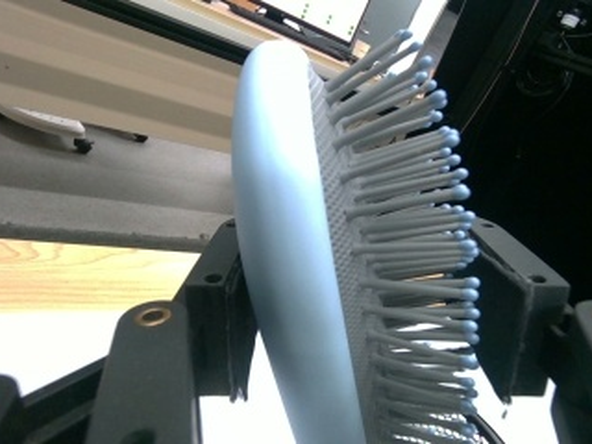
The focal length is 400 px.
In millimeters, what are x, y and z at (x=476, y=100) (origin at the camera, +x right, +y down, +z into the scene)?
(554, -372, 1205)

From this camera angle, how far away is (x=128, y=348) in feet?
0.202

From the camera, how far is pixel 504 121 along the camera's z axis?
1257mm

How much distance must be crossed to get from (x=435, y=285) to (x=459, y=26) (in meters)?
1.282

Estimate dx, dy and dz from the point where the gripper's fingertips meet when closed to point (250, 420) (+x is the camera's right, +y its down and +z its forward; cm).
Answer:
(-4.1, 10.9, 12.3)

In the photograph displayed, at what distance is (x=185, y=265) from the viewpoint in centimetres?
36.1

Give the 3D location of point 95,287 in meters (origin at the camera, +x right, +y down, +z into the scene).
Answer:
(-0.148, 0.048, 0.301)

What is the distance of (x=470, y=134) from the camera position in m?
1.246

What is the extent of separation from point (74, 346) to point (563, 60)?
1.367m

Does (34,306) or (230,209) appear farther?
(230,209)

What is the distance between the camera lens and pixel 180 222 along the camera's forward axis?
1.534 meters

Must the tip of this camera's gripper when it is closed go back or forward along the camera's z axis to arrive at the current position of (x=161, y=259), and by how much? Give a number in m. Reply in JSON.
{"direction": "forward", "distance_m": 0.244}

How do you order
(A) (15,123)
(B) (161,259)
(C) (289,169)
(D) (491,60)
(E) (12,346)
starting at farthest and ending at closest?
(A) (15,123) → (D) (491,60) → (B) (161,259) → (E) (12,346) → (C) (289,169)

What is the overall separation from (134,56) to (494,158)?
45.62 inches

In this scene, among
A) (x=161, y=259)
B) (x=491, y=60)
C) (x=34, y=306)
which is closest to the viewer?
(x=34, y=306)

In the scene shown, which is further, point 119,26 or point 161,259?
point 119,26

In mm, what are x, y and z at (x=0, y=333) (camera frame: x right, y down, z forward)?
(-159, 61, 222)

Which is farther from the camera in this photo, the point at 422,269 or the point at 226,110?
the point at 226,110

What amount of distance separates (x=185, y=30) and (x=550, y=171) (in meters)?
1.078

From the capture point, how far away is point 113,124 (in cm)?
122.5

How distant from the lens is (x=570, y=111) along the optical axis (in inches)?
44.53

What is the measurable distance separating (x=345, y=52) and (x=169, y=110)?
0.740m

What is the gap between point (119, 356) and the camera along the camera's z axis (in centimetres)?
6.0

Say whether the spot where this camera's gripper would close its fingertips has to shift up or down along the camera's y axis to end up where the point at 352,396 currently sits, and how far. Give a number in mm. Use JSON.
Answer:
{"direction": "down", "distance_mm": 24}

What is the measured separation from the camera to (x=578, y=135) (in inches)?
43.62

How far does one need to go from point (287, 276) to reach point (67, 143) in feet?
6.191

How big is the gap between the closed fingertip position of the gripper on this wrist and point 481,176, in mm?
1388
